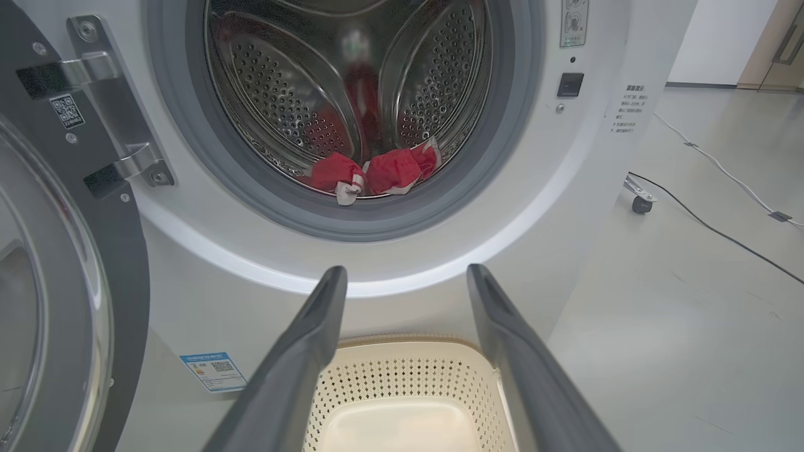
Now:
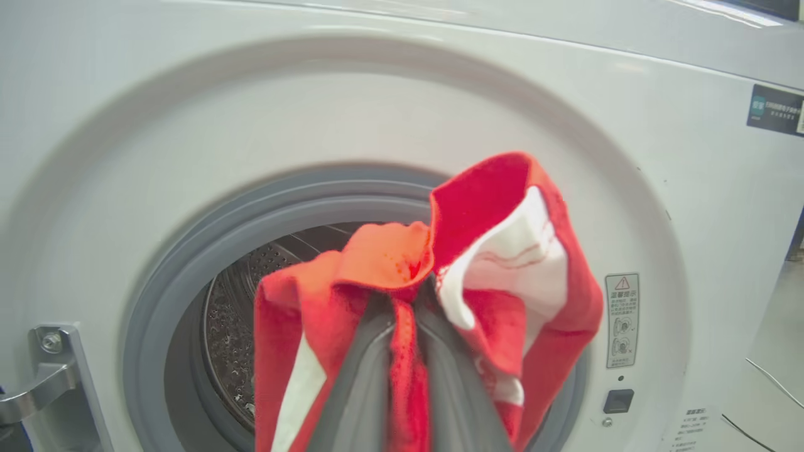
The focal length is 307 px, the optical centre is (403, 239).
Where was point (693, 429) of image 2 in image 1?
[633, 108]
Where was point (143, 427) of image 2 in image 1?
[181, 122]
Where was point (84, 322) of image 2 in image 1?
[112, 5]
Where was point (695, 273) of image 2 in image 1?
out of view
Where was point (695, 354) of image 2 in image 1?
[636, 25]
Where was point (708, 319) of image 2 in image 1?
out of view
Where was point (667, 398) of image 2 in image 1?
[611, 79]
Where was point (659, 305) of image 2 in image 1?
out of view
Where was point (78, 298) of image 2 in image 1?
out of view
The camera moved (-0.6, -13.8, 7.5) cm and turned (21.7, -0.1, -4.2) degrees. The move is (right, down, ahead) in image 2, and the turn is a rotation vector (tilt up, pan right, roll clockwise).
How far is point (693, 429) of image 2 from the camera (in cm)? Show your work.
In image 1: (633, 108)
Lens distortion: too large to triangulate
Depth by eye ≈ 21.7 cm
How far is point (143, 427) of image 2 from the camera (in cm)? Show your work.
In image 1: (181, 122)
Lens distortion: too large to triangulate
Depth by eye ≈ 19.5 cm
